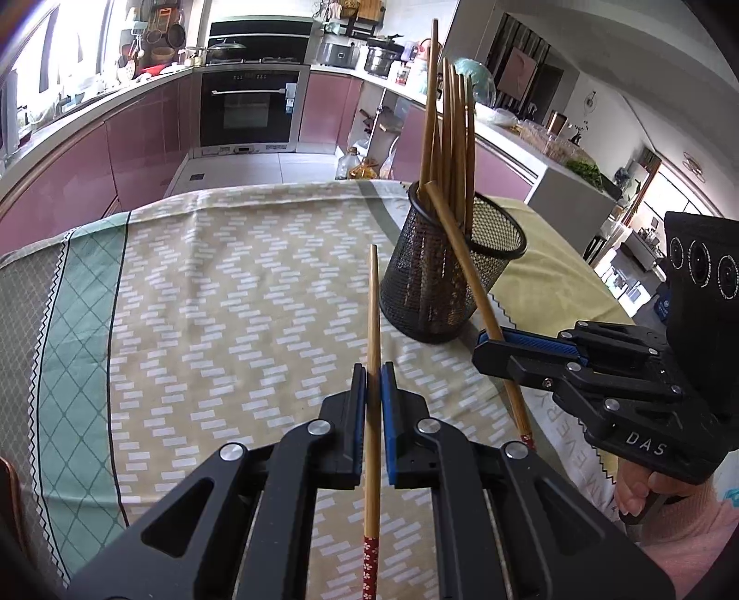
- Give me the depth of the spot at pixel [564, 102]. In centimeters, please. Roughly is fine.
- around 285 cm
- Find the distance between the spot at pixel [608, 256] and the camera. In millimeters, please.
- around 3232 mm
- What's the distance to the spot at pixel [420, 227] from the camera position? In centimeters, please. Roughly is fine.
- around 17 cm
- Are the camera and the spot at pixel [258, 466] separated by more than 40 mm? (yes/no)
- yes
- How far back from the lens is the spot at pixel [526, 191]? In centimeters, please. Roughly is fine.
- around 67 cm
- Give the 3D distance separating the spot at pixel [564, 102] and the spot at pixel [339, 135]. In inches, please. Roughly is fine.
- around 149 in
